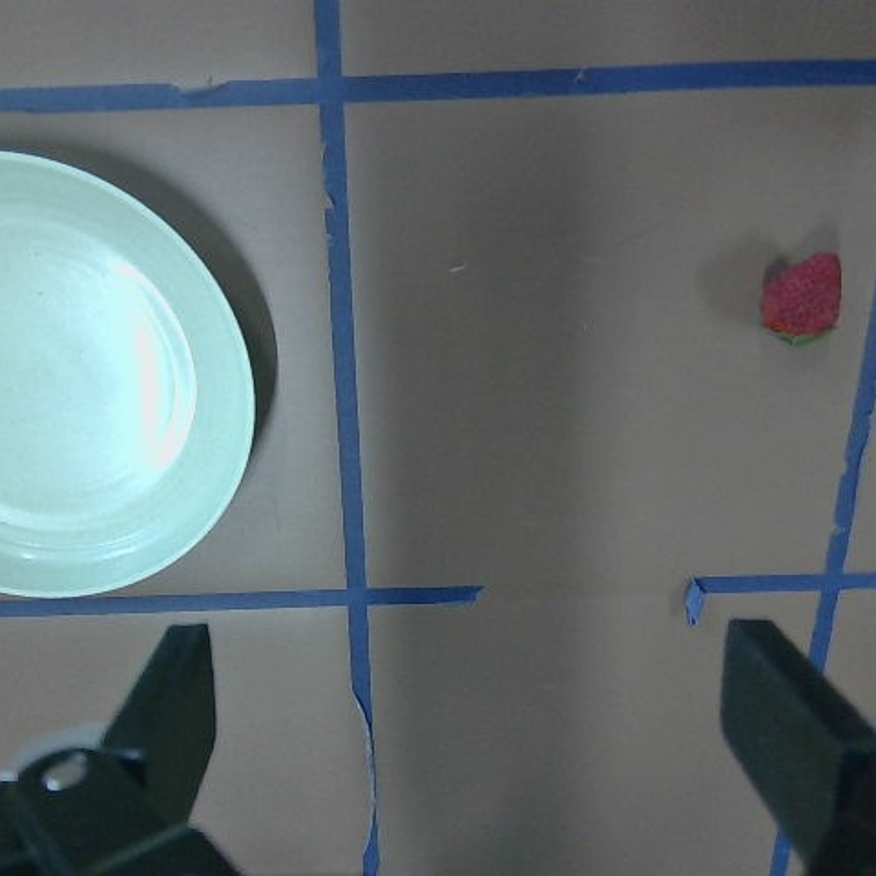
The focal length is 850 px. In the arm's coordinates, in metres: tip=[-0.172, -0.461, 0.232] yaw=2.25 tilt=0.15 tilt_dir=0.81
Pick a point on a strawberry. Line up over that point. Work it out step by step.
Strawberry: at (802, 300)
Going straight down, the gripper lands at: (430, 338)
Gap right in the picture ≈ 0.150 m
Gap up in the picture ≈ 0.019 m
Picture right, in the arm's axes = (cos(yaw), sin(yaw)) = (cos(2.25), sin(2.25)) = (-0.628, 0.778)
Picture up, in the arm's axes = (-sin(yaw), cos(yaw)) = (-0.778, -0.628)
Move = gap right · picture right + gap up · picture up = 0.150 · (-0.628, 0.778) + 0.019 · (-0.778, -0.628) = (-0.109, 0.105) m
Target = tip + move = (-0.172, -0.461) + (-0.109, 0.105) = (-0.281, -0.356) m
Length of the move = √((-0.109)² + 0.105²) = 0.151 m
Lined up before moving (within 0.02 m)? 0.151 ≥ 0.02, so no
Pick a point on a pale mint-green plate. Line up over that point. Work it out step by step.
Pale mint-green plate: at (31, 382)
Going straight down, the gripper lands at: (430, 338)
Gap right in the picture ≈ -0.178 m
Gap up in the picture ≈ -0.014 m
Picture right, in the arm's axes = (cos(yaw), sin(yaw)) = (cos(2.25), sin(2.25)) = (-0.628, 0.778)
Picture up, in the arm's axes = (-sin(yaw), cos(yaw)) = (-0.778, -0.628)
Move = gap right · picture right + gap up · picture up = -0.178 · (-0.628, 0.778) + (-0.014) · (-0.778, -0.628) = (0.123, -0.130) m
Target = tip + move = (-0.172, -0.461) + (0.123, -0.130) = (-0.049, -0.591) m
Length of the move = √(0.123² + (-0.130)²) = 0.179 m
Lined up before moving (within 0.02 m)? 0.179 ≥ 0.02, so no
